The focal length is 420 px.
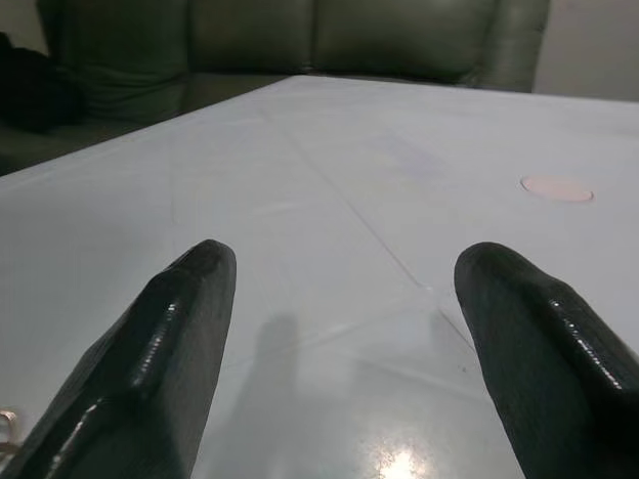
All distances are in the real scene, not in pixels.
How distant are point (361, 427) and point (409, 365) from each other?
0.034 metres

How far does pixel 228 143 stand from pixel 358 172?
0.446 feet

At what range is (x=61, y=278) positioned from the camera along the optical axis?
20.4cm

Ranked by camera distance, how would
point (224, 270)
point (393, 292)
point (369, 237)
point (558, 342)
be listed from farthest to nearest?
point (369, 237) → point (393, 292) → point (224, 270) → point (558, 342)

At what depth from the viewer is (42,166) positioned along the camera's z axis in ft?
1.080

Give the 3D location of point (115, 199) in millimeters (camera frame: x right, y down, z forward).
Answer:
(-141, -28, 283)

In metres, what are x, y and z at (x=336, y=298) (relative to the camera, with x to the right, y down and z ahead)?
(0.008, 0.028, 0.198)

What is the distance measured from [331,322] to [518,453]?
11.2 cm

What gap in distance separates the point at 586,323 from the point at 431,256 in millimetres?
168

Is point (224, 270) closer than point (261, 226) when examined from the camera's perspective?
Yes

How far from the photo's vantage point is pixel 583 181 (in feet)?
1.098

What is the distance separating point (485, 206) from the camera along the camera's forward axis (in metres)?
0.291

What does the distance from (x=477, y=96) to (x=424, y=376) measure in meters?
0.645

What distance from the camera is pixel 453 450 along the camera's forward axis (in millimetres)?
134

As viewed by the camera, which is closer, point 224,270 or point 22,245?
point 224,270

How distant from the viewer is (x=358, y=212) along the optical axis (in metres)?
0.276

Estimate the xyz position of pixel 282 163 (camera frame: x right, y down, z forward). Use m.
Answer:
(-0.032, -0.066, 0.355)

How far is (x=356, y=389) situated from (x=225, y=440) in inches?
1.95

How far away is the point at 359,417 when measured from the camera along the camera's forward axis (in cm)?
14.4

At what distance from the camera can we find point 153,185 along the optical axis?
0.304 metres

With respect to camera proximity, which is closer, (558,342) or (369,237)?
(558,342)

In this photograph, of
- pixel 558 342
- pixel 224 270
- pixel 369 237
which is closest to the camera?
pixel 558 342

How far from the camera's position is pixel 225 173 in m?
0.330
